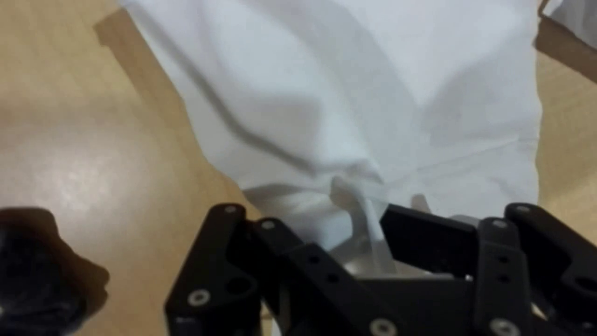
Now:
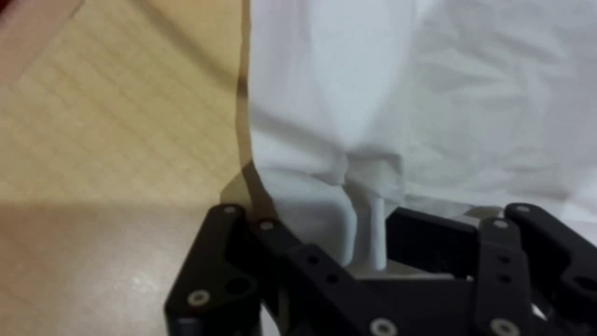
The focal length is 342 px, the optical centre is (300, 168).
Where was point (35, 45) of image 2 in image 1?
out of view
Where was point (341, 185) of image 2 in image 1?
moved
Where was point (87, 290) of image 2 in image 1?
out of view
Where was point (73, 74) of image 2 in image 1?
out of view
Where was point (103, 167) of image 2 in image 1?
out of view
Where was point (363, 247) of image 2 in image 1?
on the gripper
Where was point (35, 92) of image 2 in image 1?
out of view
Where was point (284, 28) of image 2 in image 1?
out of view
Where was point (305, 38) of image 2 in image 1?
out of view
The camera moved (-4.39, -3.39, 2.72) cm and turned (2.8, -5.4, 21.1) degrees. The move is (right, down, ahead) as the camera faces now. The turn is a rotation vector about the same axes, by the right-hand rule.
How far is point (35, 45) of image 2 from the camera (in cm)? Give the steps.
In image 1: out of view, so can't triangulate
Depth by eye: about 12.5 cm
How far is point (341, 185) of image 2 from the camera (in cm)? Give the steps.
In image 1: it moved, so can't triangulate
Depth by eye: about 14.0 cm
